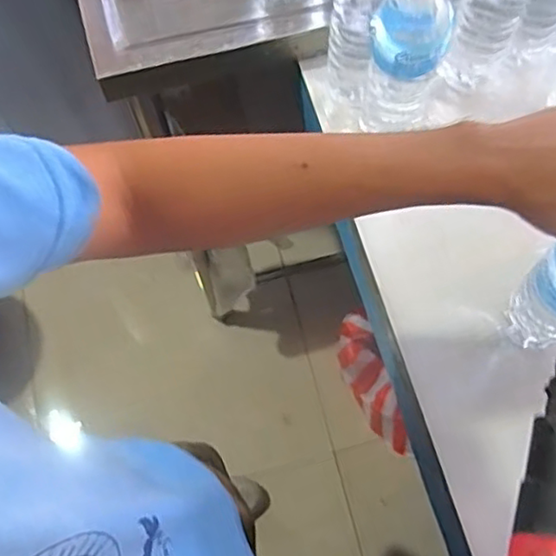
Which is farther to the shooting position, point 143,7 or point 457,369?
point 143,7

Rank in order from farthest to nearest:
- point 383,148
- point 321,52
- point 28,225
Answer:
1. point 321,52
2. point 383,148
3. point 28,225

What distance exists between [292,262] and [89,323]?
1.792 ft

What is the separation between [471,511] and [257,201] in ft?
1.043

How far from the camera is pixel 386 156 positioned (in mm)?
385

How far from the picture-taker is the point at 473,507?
1.704 ft

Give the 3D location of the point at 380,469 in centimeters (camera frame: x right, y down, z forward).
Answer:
(23.0, 42.2, 140.1)

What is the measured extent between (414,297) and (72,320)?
1170 millimetres

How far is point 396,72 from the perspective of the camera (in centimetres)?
56.9

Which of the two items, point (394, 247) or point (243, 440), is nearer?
point (394, 247)

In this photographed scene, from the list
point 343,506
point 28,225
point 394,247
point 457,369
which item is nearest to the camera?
point 28,225

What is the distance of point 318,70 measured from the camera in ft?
2.401

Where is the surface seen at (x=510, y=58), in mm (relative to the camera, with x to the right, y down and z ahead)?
(257, -241, 704)

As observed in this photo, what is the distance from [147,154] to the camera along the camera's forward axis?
0.393 m

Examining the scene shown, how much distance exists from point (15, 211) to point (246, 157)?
13.8 cm

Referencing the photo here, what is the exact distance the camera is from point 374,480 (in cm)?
139.2

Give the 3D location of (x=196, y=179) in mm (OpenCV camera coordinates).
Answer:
(-47, -58, 390)

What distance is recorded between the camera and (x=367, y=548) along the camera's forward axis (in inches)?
51.70

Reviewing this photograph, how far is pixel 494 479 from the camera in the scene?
52.2 cm

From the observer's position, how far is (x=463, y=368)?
1.926 feet

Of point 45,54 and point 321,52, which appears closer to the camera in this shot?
point 321,52

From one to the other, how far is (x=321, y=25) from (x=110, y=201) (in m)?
0.424

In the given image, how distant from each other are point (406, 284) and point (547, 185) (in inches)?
10.45
